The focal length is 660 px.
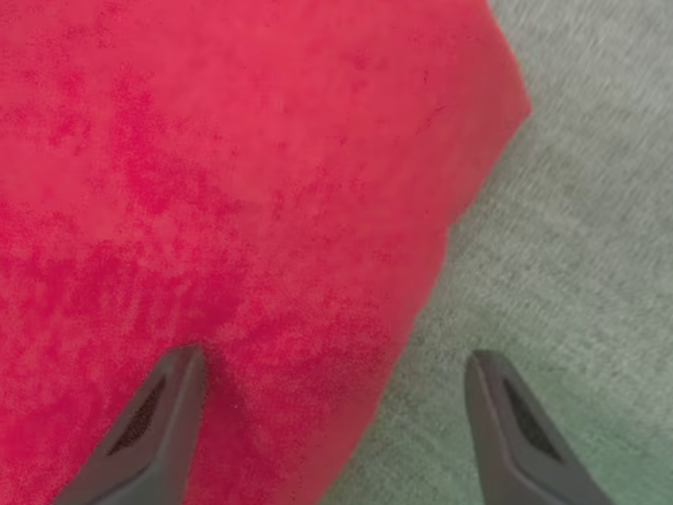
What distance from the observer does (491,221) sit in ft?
0.438

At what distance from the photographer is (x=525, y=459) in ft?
0.274

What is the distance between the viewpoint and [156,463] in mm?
81

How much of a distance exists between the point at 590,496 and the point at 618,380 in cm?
5.1

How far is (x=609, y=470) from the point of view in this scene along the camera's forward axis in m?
0.119

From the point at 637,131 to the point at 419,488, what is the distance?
83 millimetres

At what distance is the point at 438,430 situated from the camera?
12.5 cm

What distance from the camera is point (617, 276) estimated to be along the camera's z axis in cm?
12.8

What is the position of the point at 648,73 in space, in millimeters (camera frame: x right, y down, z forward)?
(63, -37, 139)

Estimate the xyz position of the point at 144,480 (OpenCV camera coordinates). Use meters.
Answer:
(-0.023, 0.028, 0.078)

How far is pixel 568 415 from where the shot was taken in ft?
0.403

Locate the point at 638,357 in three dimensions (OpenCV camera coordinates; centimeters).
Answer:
(5.6, 2.0, 12.4)

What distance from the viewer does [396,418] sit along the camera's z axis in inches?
4.97

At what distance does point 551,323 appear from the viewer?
12.7 centimetres
